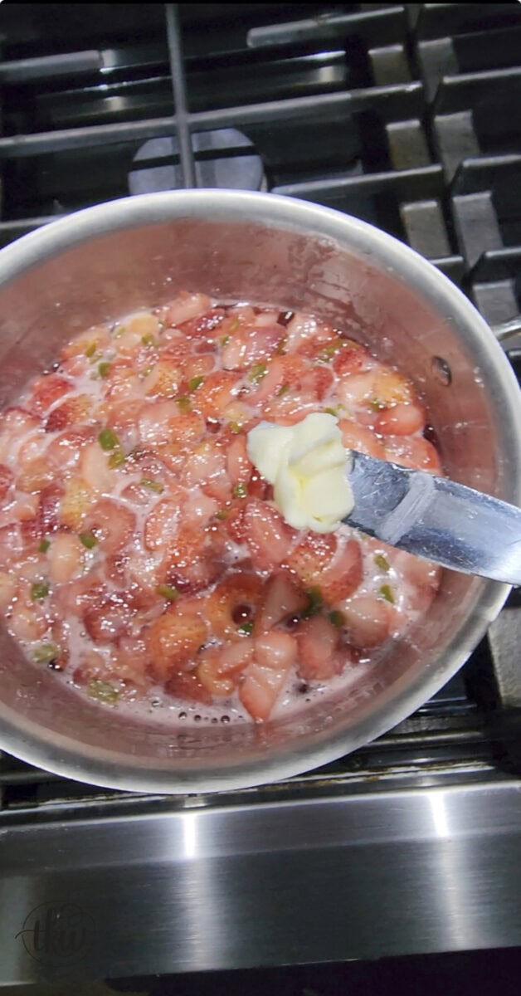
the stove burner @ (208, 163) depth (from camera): 47.2 centimetres
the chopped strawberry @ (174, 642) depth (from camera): 39.1 centimetres
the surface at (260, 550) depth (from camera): 40.7 centimetres
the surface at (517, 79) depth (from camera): 43.1 centimetres
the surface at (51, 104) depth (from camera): 48.3 centimetres
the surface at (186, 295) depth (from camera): 44.1 centimetres
